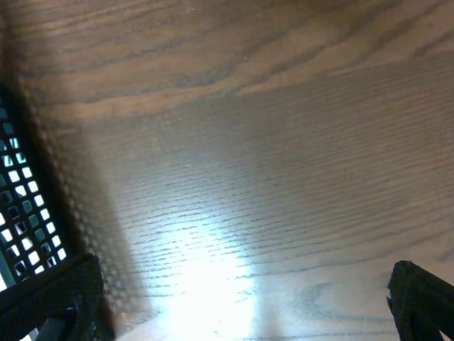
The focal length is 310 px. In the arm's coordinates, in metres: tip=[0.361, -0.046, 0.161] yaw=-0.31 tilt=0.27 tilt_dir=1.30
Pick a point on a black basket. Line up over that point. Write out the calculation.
Black basket: pixel (3, 183)
Where the gripper would land: (245, 176)
Offset right in the image ≈ -0.172 m
Offset up in the image ≈ 0.004 m
Image right, in the arm's axes = (cos(yaw), sin(yaw)) = (cos(-0.31), sin(-0.31)) = (0.952, -0.305)
Image up, in the arm's axes = (-sin(yaw), cos(yaw)) = (0.305, 0.952)
Move = offset right × image right + offset up × image up = -0.172 × (0.952, -0.305) + 0.004 × (0.305, 0.952) = (-0.163, 0.056) m
Target = tip + move = (0.361, -0.046) + (-0.163, 0.056) = (0.198, 0.010) m
Length of the move = √((-0.163)² + 0.056²) = 0.172 m
Lined up to begin with (within 0.02 m)? 0.172 ≥ 0.02, so no
